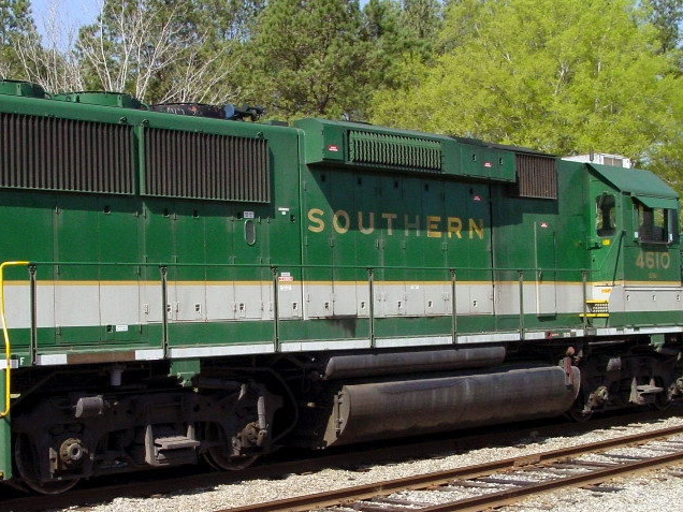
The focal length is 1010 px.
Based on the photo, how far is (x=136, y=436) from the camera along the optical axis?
9972 mm

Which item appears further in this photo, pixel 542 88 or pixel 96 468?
pixel 542 88

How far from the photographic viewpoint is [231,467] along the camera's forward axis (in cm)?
1089

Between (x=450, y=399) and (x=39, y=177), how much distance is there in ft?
18.9

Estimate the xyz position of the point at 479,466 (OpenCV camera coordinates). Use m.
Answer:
(1.54, 2.36, 11.36)

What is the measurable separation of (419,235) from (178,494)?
193 inches

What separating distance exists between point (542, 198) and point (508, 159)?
3.39 feet

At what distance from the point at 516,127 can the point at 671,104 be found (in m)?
4.41

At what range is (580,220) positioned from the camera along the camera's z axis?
15505mm

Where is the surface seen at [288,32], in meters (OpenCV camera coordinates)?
(-1.86, -7.74, 35.44)

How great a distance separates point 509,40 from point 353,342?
20692 millimetres

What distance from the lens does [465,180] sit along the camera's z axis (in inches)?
545

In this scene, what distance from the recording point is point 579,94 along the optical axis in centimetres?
2927

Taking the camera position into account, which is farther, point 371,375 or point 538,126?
point 538,126

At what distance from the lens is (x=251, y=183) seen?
11287 mm

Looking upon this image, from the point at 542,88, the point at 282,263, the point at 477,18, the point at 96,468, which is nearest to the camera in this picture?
the point at 96,468

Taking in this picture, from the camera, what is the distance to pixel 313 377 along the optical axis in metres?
11.7

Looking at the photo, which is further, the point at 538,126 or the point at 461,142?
the point at 538,126

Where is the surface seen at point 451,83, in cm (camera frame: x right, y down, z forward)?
(325, -514, 3068)

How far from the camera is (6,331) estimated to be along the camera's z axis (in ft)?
28.6

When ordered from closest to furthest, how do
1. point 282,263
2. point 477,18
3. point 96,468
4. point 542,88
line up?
point 96,468 < point 282,263 < point 542,88 < point 477,18

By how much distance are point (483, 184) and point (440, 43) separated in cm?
3541

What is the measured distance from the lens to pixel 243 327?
1092cm
